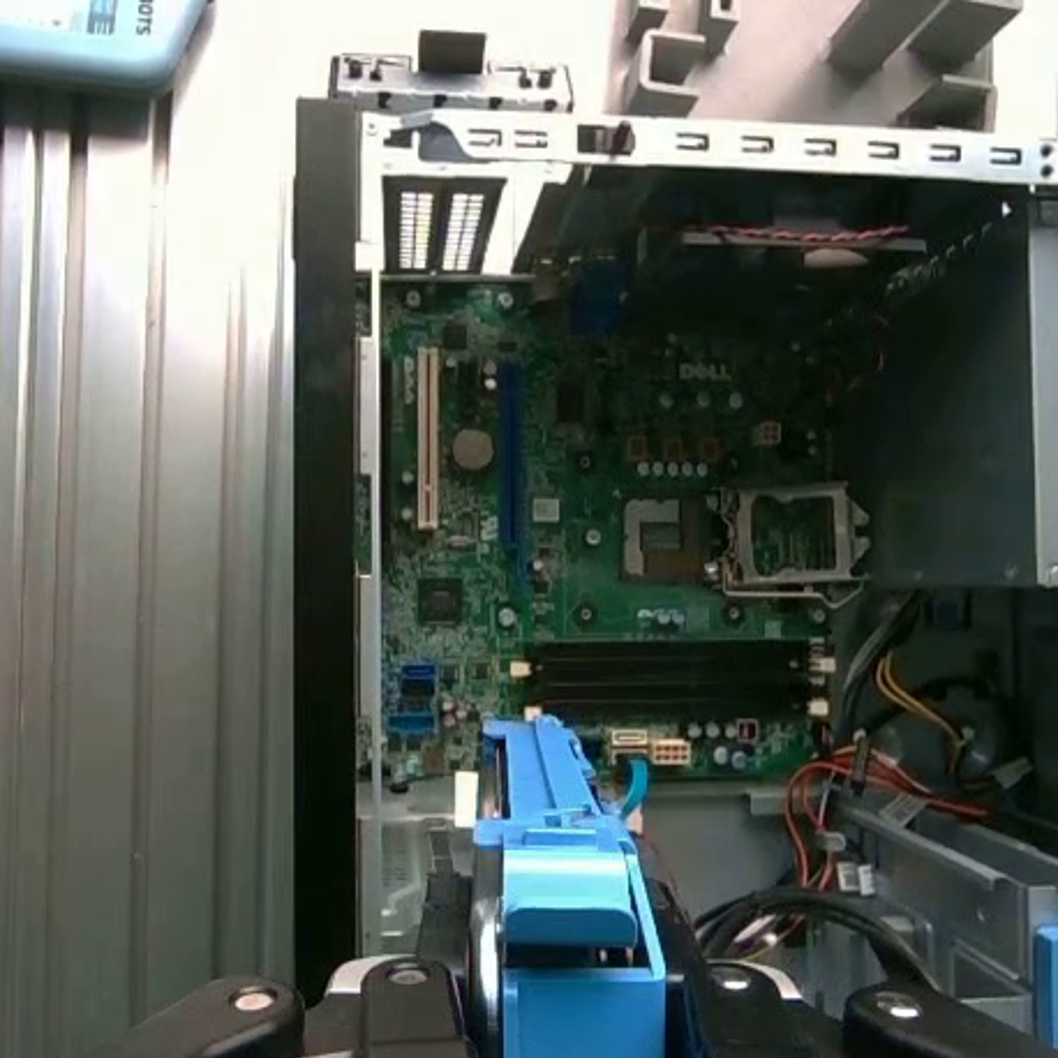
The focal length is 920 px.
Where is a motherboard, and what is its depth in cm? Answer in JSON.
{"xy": [622, 548], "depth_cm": 45.2}
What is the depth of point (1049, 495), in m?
0.324
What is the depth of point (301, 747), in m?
0.282
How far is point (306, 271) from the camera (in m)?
0.287
